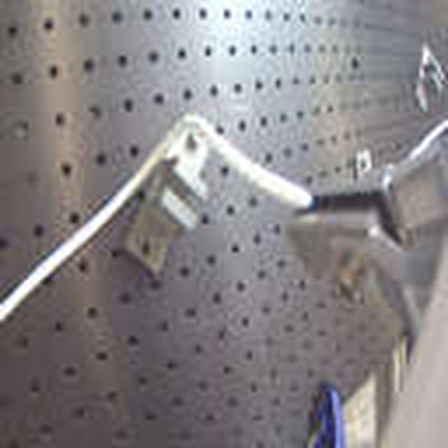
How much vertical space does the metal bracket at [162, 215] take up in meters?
0.029
